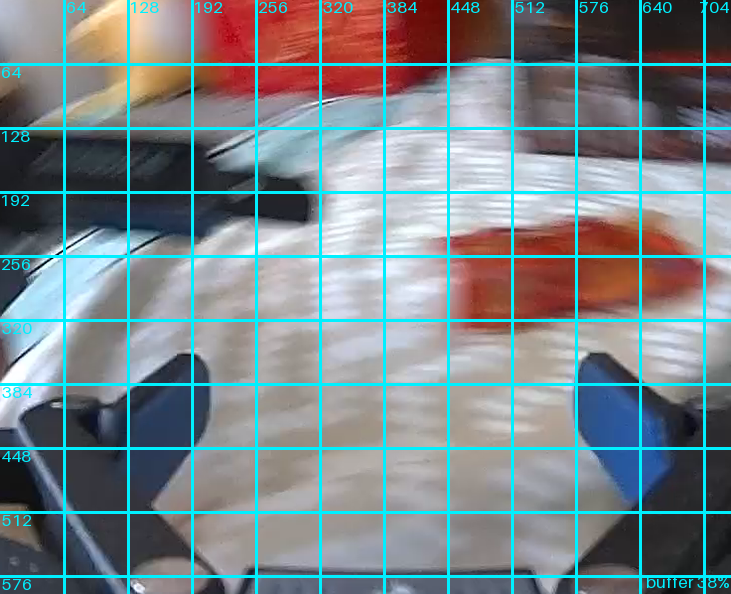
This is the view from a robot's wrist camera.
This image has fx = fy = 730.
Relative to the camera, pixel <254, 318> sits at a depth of 289 mm.
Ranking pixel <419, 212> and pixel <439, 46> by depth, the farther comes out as pixel <439, 46>.
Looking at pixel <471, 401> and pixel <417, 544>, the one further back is pixel <471, 401>.
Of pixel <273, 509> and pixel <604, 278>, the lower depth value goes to pixel <273, 509>.
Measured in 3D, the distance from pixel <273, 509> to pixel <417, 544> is 45 mm.
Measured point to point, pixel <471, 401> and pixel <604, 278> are 66 mm apart.
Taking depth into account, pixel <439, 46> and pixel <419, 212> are 290 mm apart.
